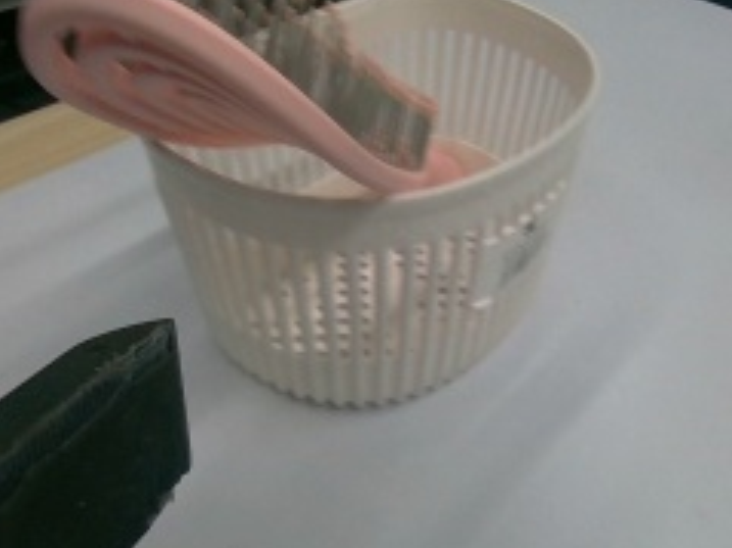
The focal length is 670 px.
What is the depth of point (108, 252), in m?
0.30
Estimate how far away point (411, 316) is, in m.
0.22
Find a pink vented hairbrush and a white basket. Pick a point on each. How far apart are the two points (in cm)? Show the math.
Pink vented hairbrush: pixel (222, 65), depth ≈ 12.3 cm
White basket: pixel (366, 292), depth ≈ 20.7 cm
Offset across the image ≈ 4.4 cm
Depth offset = 20.7 - 12.3 = 8.4 cm
Distance = √(offset across the image² + depth offset²) = √(4.4² + 8.4²) = 9.5 cm
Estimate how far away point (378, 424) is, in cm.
25.1
